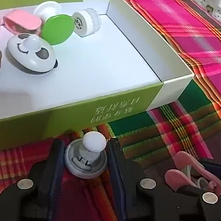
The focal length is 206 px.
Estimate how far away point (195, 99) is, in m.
0.18
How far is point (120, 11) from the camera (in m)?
0.22
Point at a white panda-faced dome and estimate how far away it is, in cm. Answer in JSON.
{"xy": [32, 55], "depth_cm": 15.4}
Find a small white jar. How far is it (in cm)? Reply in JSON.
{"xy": [85, 22], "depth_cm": 19.3}
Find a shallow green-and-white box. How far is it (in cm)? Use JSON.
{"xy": [32, 129], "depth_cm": 11.6}
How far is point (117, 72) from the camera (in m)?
0.18
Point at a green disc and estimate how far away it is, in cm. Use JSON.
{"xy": [55, 29], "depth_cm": 18.1}
